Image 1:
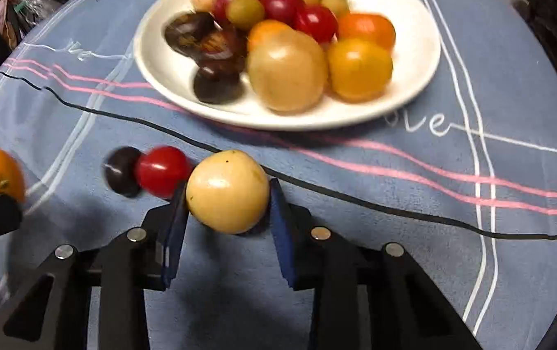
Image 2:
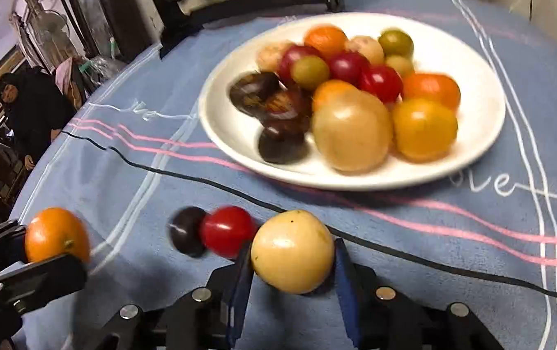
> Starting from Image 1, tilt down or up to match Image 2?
up
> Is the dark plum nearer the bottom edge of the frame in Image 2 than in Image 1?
yes
